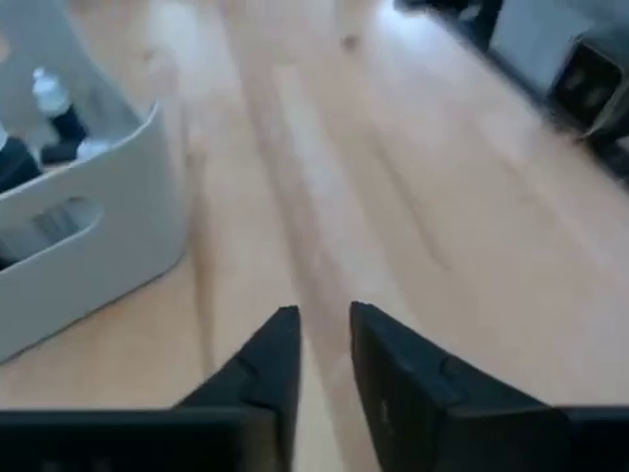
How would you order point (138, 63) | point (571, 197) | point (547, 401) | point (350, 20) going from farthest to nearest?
point (350, 20) > point (138, 63) > point (571, 197) > point (547, 401)

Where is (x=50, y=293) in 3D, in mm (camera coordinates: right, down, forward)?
(-110, 24, 167)

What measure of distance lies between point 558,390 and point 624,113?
0.498 feet

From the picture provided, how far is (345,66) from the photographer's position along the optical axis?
343 millimetres

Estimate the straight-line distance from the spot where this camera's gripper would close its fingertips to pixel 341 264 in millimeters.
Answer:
102

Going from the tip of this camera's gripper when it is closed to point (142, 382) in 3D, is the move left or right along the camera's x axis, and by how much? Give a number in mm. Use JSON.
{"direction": "left", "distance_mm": 74}

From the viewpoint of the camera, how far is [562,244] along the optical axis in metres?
0.216

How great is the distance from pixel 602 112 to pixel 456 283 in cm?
12.6

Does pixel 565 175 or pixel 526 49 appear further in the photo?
pixel 526 49

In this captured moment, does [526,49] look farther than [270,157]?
Yes

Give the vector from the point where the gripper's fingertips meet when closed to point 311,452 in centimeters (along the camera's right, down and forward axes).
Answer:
(-0.3, 5.9, 4.4)

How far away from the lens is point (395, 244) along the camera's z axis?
219mm

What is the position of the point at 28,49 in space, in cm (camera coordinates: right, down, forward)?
(-17.6, -11.5, 24.7)

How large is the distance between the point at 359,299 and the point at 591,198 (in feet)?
0.469

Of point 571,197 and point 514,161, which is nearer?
point 571,197

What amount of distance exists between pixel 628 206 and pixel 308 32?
0.928 ft

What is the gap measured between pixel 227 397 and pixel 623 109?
25.5cm

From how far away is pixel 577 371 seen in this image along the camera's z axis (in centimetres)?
17.3

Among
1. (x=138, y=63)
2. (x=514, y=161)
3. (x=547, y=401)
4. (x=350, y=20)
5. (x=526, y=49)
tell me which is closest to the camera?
(x=547, y=401)

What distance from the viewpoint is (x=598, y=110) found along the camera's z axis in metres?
0.237

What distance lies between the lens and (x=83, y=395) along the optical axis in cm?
16.7

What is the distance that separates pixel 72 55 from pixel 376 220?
0.208 metres

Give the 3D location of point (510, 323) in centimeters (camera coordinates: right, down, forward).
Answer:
(8.4, 3.8, 18.8)

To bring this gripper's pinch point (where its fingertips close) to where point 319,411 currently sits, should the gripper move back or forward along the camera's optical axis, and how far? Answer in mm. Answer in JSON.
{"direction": "forward", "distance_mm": 54}

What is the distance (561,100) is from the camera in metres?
0.260

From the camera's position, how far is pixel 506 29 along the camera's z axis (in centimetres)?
33.3

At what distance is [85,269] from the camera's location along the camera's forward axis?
17.0cm
